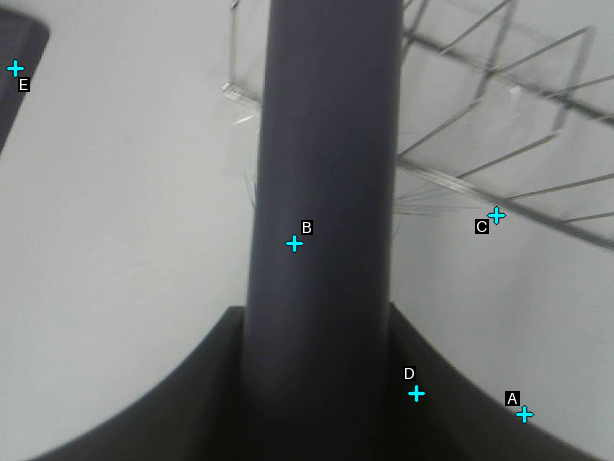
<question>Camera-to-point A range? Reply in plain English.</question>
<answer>Looks like 307 millimetres.</answer>
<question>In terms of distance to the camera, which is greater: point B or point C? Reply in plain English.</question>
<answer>Point C is more distant.</answer>
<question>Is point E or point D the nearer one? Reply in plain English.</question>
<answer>I'd say point D.</answer>
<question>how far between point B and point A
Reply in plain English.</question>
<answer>~285 millimetres</answer>
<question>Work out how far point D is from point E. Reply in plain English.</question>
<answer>I'd say 294 millimetres.</answer>
